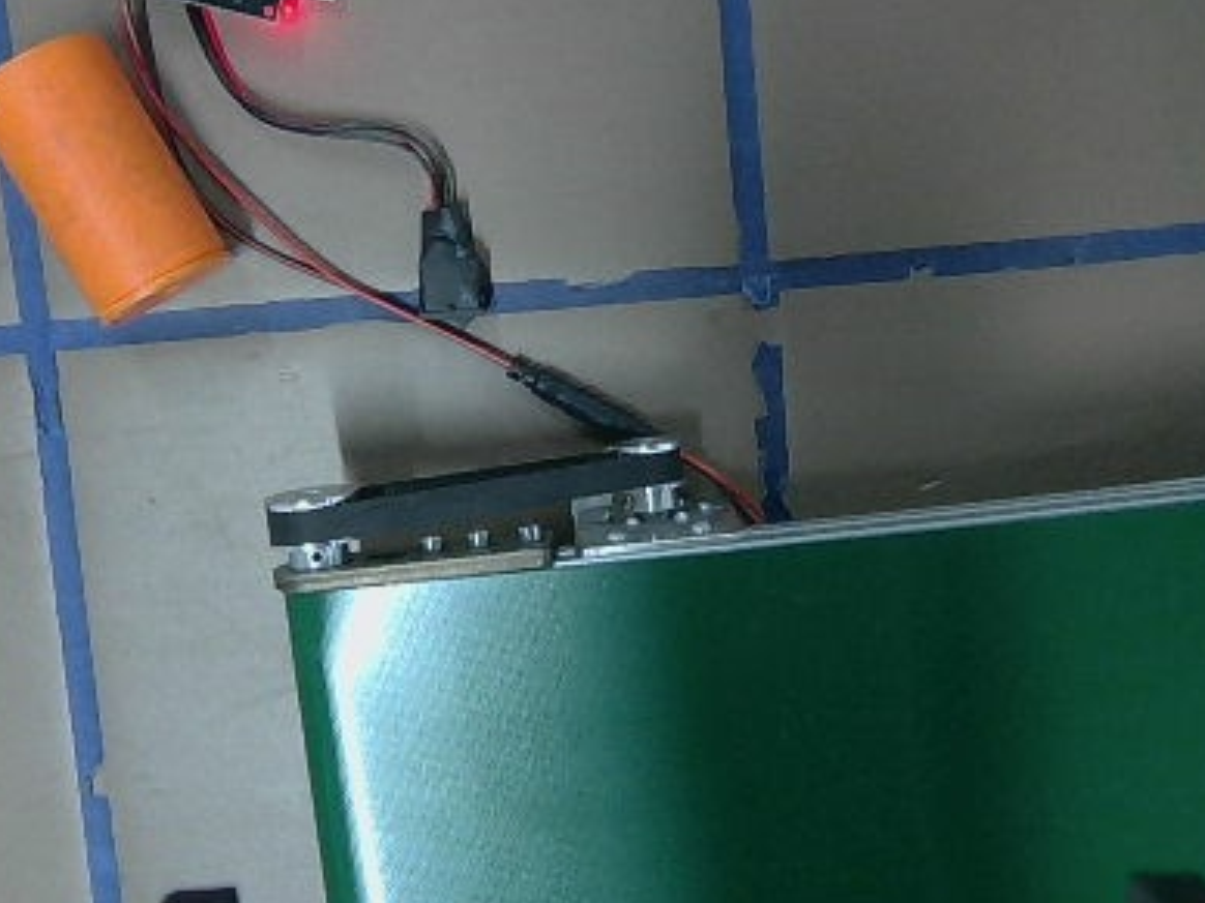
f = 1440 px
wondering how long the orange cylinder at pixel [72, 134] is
~3.1 in

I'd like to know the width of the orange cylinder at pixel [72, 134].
~1.7 in

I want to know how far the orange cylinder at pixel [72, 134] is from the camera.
~16.5 in

